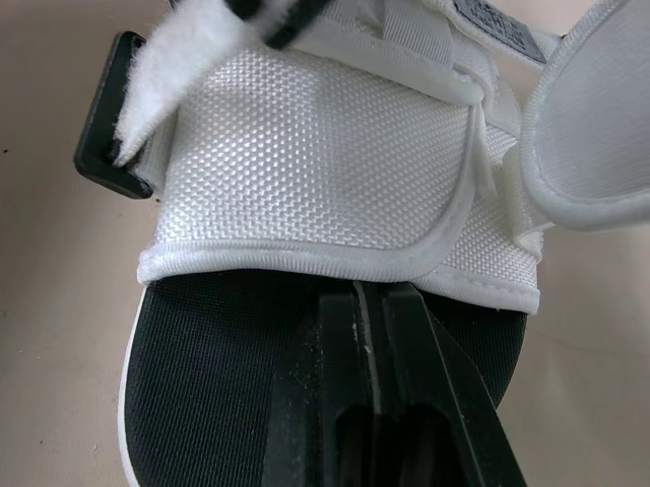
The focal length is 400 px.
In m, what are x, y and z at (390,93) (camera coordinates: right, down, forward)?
(0.015, -0.035, 0.090)

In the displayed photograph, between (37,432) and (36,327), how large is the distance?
0.027 m

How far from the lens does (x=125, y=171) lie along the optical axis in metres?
0.073

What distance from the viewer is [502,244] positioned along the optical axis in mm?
100

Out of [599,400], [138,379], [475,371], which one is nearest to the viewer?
[475,371]

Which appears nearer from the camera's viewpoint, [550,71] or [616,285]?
[550,71]

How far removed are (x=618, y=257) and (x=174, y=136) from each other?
155 millimetres

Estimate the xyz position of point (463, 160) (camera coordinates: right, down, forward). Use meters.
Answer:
(0.034, -0.021, 0.097)

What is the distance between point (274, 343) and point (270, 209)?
0.030 metres

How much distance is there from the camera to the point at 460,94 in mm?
94

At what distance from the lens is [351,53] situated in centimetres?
8.4

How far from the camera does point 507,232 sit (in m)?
0.102

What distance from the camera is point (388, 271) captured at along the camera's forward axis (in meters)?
0.077

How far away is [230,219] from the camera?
75mm

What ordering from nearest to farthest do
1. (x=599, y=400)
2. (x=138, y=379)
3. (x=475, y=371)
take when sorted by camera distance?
(x=475, y=371), (x=138, y=379), (x=599, y=400)

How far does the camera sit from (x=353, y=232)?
76 mm

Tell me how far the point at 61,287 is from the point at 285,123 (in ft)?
0.268

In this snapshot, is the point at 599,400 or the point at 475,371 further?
the point at 599,400

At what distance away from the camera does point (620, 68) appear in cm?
7.2

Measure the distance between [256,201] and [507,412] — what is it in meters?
0.092

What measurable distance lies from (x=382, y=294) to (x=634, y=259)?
12.5 centimetres

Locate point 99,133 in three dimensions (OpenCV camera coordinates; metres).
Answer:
(-0.040, -0.020, 0.069)

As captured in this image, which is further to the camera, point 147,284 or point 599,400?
point 599,400
